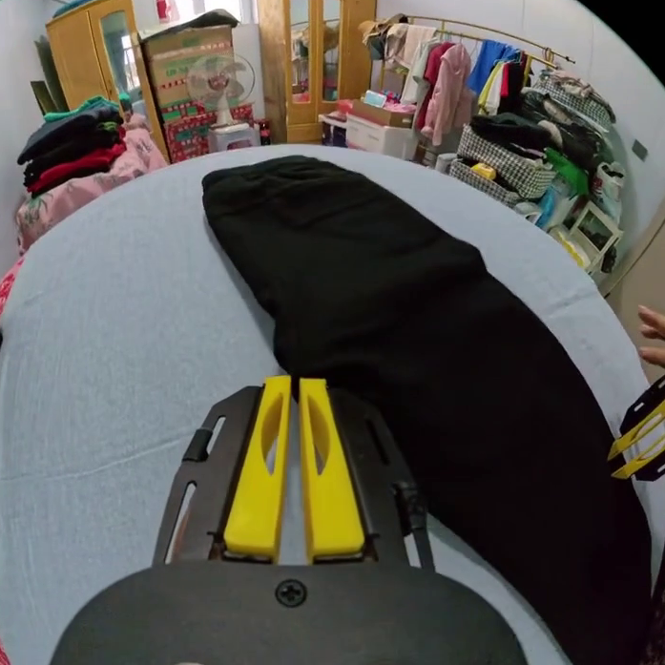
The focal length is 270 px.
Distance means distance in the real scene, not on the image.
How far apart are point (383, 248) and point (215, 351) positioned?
0.611 feet

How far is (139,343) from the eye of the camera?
0.19 meters

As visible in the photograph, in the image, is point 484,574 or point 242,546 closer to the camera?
point 242,546

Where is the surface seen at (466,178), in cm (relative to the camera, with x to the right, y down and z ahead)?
(58.4, -67.3, 101.2)

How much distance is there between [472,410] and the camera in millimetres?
181

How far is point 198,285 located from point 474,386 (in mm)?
250

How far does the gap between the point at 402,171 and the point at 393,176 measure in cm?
4.0

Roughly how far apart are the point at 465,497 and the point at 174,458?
0.20m

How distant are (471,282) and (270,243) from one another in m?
0.21

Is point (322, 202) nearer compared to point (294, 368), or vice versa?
point (294, 368)

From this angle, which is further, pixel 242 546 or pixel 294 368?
pixel 294 368

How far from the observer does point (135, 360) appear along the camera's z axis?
0.18 m

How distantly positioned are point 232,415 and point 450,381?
6.40 inches

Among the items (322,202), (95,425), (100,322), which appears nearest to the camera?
(95,425)

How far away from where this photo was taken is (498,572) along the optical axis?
12.1 cm

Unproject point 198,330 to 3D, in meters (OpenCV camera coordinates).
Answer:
(-0.107, -0.004, 0.200)

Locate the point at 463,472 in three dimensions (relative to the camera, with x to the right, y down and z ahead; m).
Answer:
(0.092, 0.089, 0.156)

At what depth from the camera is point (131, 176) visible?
68.8cm

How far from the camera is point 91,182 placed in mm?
577

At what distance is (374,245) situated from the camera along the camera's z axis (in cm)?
26.7

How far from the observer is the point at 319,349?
18.8 centimetres

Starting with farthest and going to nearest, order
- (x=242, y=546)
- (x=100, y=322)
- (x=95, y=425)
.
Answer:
(x=100, y=322) > (x=95, y=425) > (x=242, y=546)

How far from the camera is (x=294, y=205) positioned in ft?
0.97
